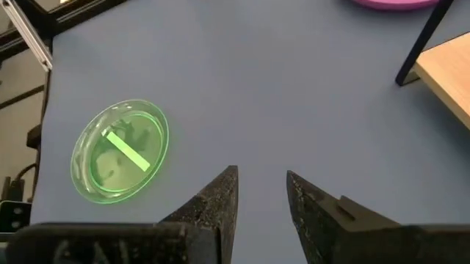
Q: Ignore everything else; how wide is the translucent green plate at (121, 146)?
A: 6.3 inches.
